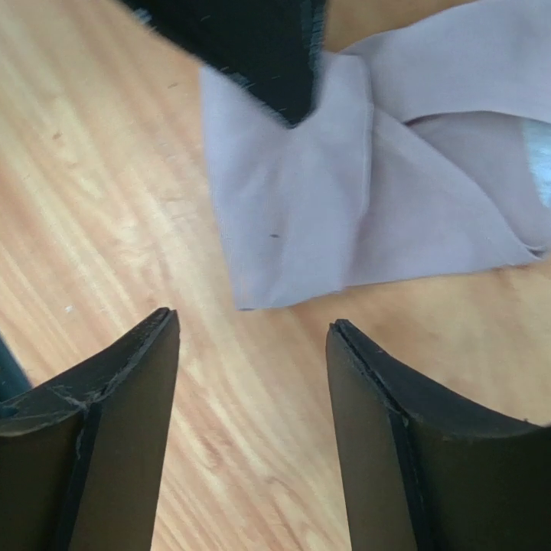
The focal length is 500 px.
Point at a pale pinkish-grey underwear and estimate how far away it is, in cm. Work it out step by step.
Location: (428, 180)
Edge pixels: (387, 32), (430, 276)
Size in pixels = √((430 - 387)² + (276 - 32)²) = 248 px
Physical size ≈ 9.3 cm
Depth = focal length · physical size / size in pixels = 500 · 9.3 / 248 = 18.8 cm
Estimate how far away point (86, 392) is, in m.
0.089
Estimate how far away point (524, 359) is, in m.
0.189
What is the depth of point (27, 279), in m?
0.231
